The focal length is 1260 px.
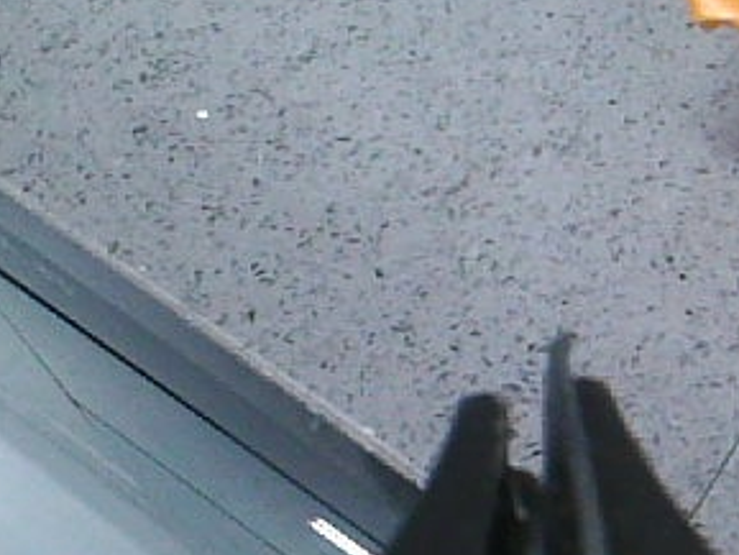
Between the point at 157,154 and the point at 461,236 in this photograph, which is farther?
the point at 157,154

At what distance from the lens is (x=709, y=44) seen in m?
0.36

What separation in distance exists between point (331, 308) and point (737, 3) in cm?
13.2

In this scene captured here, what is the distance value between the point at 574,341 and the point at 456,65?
99 mm

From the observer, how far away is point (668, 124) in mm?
352

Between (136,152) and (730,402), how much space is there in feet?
0.59

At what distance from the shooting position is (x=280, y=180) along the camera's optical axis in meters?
0.36

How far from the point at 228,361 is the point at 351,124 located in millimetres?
76

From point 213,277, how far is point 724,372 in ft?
0.45

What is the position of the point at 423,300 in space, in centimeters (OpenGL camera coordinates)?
(1.4, -0.6, -33.5)

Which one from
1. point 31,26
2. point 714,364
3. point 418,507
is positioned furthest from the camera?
point 31,26

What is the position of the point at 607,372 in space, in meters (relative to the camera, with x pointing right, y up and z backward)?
(0.060, -0.024, -0.320)

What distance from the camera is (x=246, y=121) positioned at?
1.207ft

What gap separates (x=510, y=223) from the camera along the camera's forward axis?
1.123ft

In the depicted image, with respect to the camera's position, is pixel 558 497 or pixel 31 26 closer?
pixel 558 497

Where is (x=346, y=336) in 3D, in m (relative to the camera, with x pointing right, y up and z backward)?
(-0.006, -0.015, -0.333)

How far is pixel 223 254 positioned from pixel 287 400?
0.147 feet

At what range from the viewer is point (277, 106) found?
370 millimetres

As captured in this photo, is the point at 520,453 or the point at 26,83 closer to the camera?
the point at 520,453

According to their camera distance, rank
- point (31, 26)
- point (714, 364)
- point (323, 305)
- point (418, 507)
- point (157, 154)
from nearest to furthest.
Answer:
1. point (418, 507)
2. point (714, 364)
3. point (323, 305)
4. point (157, 154)
5. point (31, 26)

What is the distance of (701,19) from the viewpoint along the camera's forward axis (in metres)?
0.28

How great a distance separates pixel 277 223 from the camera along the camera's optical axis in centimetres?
35.1

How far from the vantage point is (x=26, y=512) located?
3.946 feet
